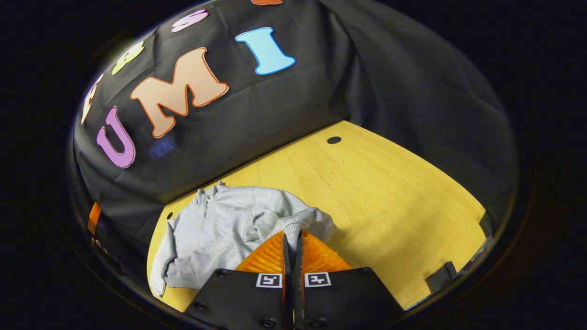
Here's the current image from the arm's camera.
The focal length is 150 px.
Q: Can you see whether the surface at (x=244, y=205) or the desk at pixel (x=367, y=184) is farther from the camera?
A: surface at (x=244, y=205)
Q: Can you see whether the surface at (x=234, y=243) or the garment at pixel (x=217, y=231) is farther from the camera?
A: garment at pixel (x=217, y=231)
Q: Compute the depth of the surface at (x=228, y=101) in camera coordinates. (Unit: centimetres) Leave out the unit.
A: 52
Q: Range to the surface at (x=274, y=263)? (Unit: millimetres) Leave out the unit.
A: 76
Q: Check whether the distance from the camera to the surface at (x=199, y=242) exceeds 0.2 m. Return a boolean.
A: true
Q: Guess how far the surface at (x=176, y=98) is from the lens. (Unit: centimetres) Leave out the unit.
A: 42
